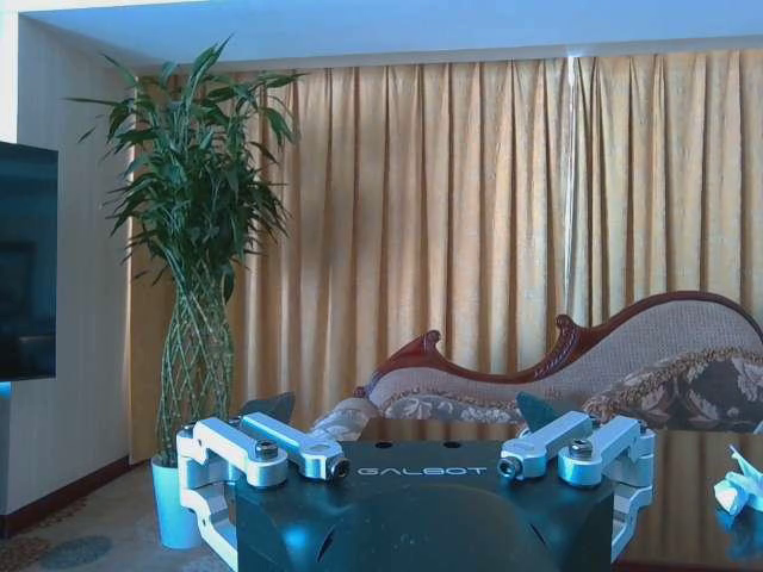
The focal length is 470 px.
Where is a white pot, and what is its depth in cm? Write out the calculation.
Position in the image: (179, 529)
Opposite edges: (157, 457), (184, 548)
Span in pixels = sqrt((184 - 157)^2 + (548 - 457)^2) = 95 px
True span ≈ 39.5 cm
Distance = focal length * true span / span in pixels = 470 * 39.5 / 95 = 195.4 cm
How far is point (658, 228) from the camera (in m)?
2.482
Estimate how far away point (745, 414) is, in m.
1.604
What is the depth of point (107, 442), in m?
2.597
